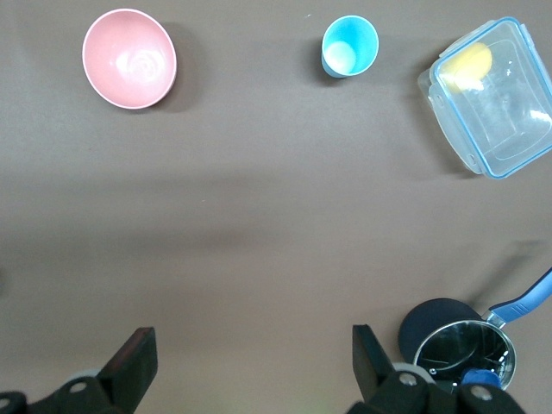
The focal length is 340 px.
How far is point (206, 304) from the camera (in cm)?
61.7
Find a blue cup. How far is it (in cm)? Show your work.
Pixel: (349, 42)
Opposite edges: (322, 46), (378, 46)
Apparent size = 378 − 322 = 56 px
True size ≈ 8.3 cm
Distance = focal length × true size ÷ apparent size = 340 × 8.3 ÷ 56 = 50.4 cm
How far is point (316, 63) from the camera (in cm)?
52.6
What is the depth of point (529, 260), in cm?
59.9
